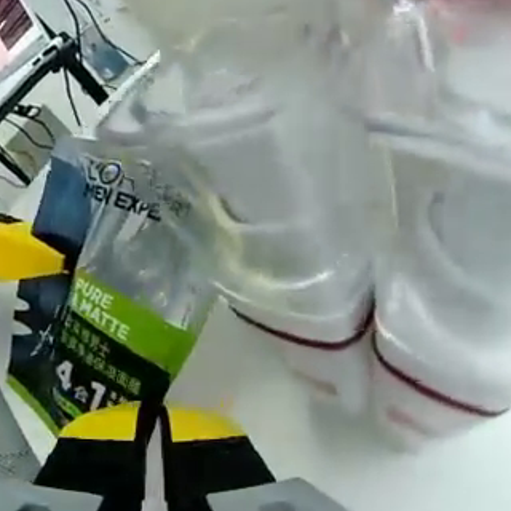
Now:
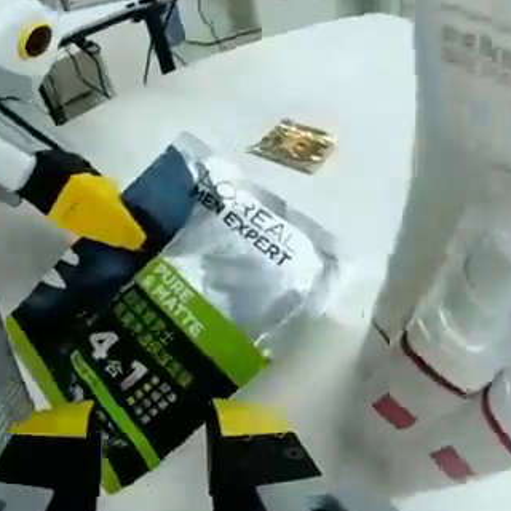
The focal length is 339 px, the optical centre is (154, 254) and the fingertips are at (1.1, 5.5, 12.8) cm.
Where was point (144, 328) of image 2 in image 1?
[85, 347]
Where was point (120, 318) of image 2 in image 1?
[67, 345]
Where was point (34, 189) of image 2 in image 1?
out of view
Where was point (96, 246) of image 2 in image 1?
[32, 284]
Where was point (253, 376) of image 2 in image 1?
[186, 359]
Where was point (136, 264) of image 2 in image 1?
[66, 287]
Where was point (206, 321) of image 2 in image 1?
[129, 320]
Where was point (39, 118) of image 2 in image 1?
out of view
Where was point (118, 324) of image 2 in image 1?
[69, 352]
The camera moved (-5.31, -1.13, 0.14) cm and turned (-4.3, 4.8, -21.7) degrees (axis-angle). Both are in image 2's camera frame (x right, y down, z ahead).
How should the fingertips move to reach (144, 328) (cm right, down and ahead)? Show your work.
Match in image 1: (85, 347)
Lens distortion: small
Corrected for the turn = (85, 347) rotated by (4.3, -4.8, 21.7) degrees = (31, 285)
Shift in x = 31 - 144 = -113 px
Pixels from centre = 31 - 154 = -123 px
Depth = (focal length * move right - pixels from centre * move ahead) / shift = (339 * (-5.31) - (-123) * 0.14) / (-113) = (-1800.09 - (-17.22)) / (-113) = -1782.87 / (-113) = 15.8 cm
Right of the camera = (x - centre x) * depth / focal length = (144 - 154) * 15.8 / 339 = -0.5 cm
Down from the camera = (y - centre y) * depth / focal length = (328 - 254) * 15.8 / 339 = 3.4 cm
From the fingertips = (right, down, depth) - fingertips = (-0.5, 3.4, 15.8) - (1.1, 5.5, 12.8) = (-1.6, -2.1, 3.0) cm
Would the fingertips close on that exact spot? no
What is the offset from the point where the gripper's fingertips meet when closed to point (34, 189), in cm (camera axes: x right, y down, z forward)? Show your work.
Match in image 1: out of view, so can't triangulate
Estimated depth ~ 15.3 cm
Right of the camera ~ -5.8 cm
Down from the camera ~ -3.1 cm
From the fingertips = (right, down, depth) - fingertips = (-5.8, -3.1, 15.3) - (1.1, 5.5, 12.8) = (-6.9, -8.6, 2.5) cm
Would the fingertips close on that exact spot? no
